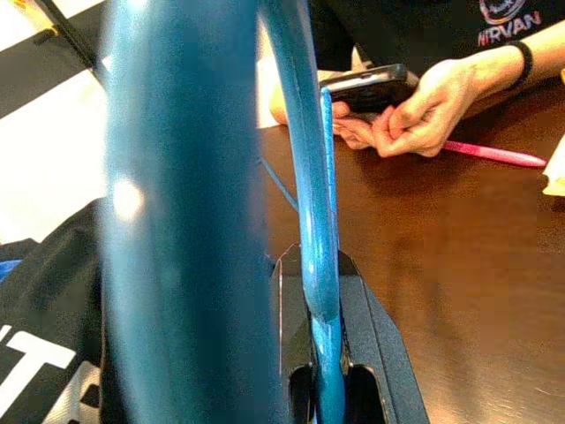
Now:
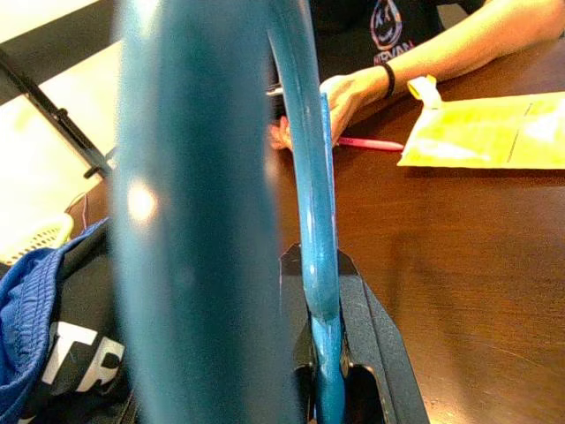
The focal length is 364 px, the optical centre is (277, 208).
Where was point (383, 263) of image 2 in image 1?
[538, 356]
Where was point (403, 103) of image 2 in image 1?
[533, 97]
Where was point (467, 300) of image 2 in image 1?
out of view
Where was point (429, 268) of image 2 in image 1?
out of view
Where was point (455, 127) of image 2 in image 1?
out of view
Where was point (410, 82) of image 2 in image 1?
[563, 69]
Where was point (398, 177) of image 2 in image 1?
[542, 210]
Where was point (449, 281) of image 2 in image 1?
out of view
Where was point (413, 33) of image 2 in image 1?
[540, 1]
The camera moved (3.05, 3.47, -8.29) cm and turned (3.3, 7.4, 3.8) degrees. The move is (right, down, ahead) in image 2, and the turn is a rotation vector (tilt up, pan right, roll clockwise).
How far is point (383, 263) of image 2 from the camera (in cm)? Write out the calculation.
Same point in image 1: (538, 356)
Lens distortion: small
Corrected for the turn = (538, 356) rotated by (-3.3, -7.4, -3.8) degrees = (486, 353)
Parallax in x = 486 − 383 = 103 px
Pixels from centre = 486 − 277 = 209 px
Depth = (focal length × move right − pixels from centre × move ahead) / parallax = (364 × 3.05 − 209 × (-8.29)) / 103 = (1110.2 − (-1732.61)) / 103 = 2842.81 / 103 = 27.6 cm
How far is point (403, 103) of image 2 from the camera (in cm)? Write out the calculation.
Same point in image 1: (533, 97)
Lens distortion: small
Corrected for the turn = (533, 97) rotated by (-3.3, -7.4, -3.8) degrees = (459, 113)
Parallax in x = 459 − 403 = 56 px
Pixels from centre = 459 − 277 = 182 px
Depth = (focal length × move right − pixels from centre × move ahead) / parallax = (364 × 3.05 − 182 × (-8.29)) / 56 = (1110.2 − (-1508.78)) / 56 = 2618.98 / 56 = 46.8 cm
